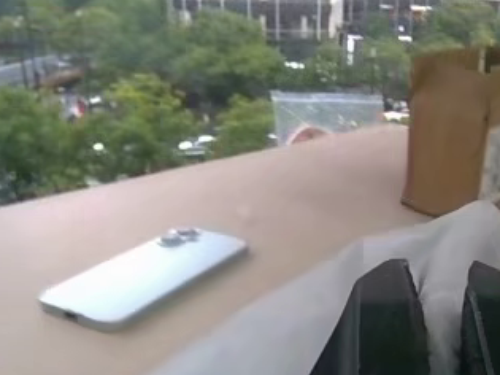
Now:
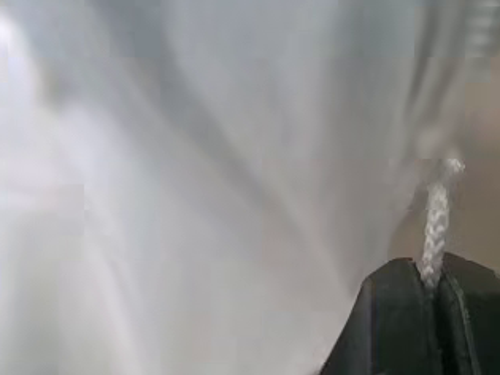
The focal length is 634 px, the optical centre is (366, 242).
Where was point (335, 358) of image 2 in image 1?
on the gripper
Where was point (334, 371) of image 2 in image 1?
on the gripper
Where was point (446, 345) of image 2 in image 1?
on the gripper
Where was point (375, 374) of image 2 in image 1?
on the gripper
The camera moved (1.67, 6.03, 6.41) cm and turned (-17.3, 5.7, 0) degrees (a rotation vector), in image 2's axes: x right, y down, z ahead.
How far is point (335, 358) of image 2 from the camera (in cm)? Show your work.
In image 1: it moves with the camera, so can't triangulate
Depth by eye: about 7.1 cm
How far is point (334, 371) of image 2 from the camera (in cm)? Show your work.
In image 1: it moves with the camera, so can't triangulate
Depth by eye: about 6.9 cm
